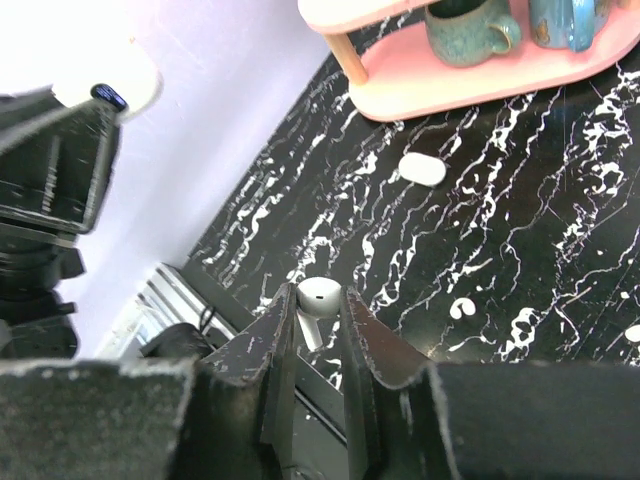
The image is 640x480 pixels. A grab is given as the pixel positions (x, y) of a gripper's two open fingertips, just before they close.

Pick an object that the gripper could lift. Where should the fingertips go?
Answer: [[410, 188], [434, 154]]

